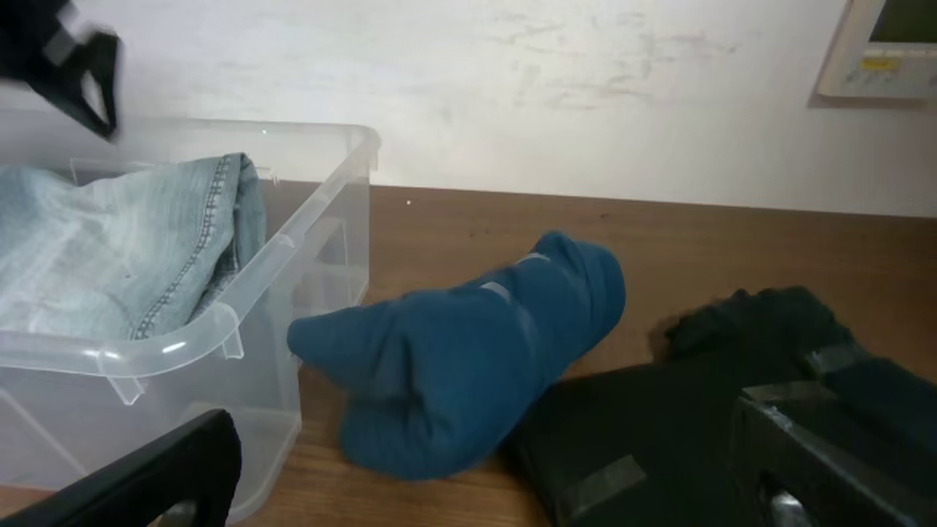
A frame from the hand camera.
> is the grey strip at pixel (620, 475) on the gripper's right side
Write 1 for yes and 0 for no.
1
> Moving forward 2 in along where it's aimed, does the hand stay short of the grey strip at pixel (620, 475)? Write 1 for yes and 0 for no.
1
